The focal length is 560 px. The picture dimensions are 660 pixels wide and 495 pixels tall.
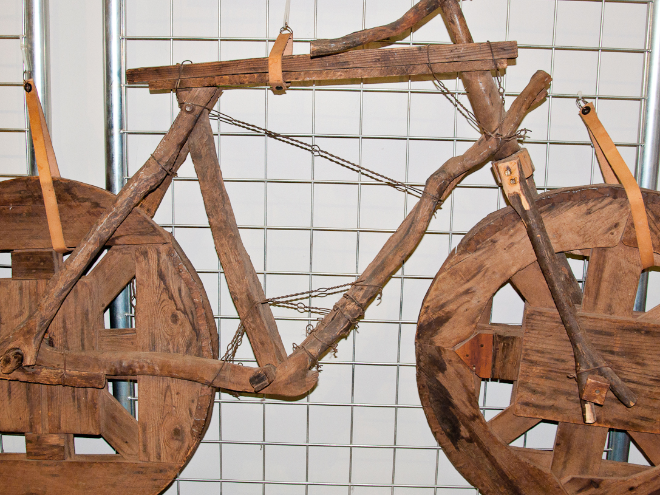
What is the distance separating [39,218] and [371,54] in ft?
2.68

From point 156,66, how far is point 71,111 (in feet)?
0.87

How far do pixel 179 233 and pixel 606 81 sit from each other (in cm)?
107

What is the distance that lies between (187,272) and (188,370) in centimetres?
21

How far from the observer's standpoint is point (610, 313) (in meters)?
1.18

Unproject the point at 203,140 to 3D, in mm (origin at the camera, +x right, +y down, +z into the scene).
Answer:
(-280, -236, 1223)

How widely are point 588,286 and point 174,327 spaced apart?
0.90 metres

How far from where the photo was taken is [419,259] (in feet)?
4.47

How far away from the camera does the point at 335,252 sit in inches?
53.6

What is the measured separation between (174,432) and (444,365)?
0.61 metres

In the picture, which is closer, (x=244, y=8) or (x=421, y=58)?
(x=421, y=58)

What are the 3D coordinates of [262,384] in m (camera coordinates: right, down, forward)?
(-0.14, 0.28, 1.18)

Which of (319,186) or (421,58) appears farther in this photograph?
(319,186)

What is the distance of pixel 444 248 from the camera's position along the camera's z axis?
1354mm

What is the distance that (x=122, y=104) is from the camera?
1.29 metres

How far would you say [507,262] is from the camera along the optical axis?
1.18 meters

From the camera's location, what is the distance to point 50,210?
122 centimetres

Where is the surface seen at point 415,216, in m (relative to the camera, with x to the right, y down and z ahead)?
(0.17, -0.06, 1.13)

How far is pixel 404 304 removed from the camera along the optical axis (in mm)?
1377

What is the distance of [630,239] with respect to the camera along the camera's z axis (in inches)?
45.4
